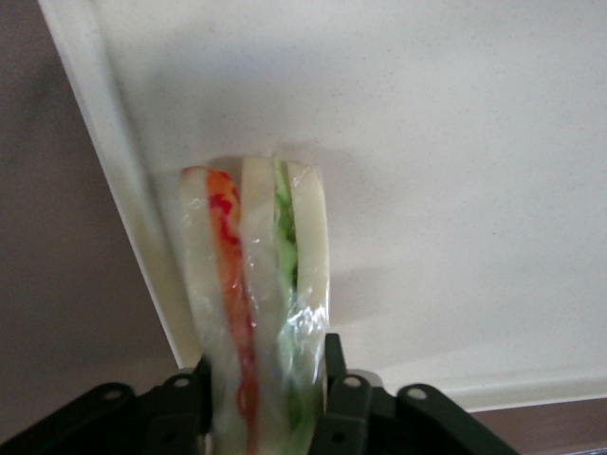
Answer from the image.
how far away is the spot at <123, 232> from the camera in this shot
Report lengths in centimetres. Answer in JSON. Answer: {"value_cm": 16.6}
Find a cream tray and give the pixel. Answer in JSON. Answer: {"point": [455, 190]}
